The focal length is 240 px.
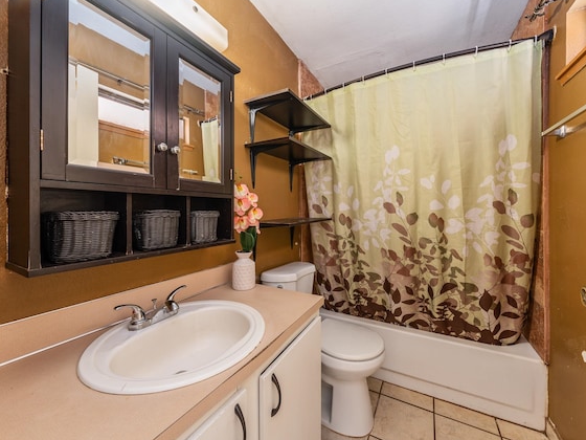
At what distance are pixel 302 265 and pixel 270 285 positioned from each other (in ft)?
1.03

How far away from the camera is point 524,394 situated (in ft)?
3.97

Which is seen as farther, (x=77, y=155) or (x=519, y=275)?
(x=519, y=275)

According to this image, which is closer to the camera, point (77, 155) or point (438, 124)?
point (77, 155)

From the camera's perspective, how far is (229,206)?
1.08m

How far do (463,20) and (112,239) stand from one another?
2.21 m

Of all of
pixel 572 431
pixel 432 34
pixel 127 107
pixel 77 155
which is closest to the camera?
pixel 77 155

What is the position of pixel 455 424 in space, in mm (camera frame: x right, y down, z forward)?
(906, 1131, 1267)

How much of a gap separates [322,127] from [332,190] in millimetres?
467

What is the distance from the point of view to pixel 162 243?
2.75 feet

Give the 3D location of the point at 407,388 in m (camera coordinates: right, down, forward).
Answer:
(0.76, 1.11, 1.54)

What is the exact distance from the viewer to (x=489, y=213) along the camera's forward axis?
1263 mm

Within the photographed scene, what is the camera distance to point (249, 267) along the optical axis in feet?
3.97

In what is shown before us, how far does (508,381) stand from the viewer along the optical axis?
49.2 inches

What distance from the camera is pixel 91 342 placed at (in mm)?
765

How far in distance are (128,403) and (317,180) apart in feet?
5.18

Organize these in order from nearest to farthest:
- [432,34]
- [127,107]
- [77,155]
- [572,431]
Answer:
[77,155], [127,107], [572,431], [432,34]

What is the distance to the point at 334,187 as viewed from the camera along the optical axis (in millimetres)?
1769

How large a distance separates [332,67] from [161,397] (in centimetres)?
230

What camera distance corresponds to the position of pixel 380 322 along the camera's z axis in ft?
5.47

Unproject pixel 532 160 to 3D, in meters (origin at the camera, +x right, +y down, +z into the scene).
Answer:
(1.26, -0.31, 1.18)

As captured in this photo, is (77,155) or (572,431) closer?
(77,155)

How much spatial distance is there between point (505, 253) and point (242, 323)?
1.44m
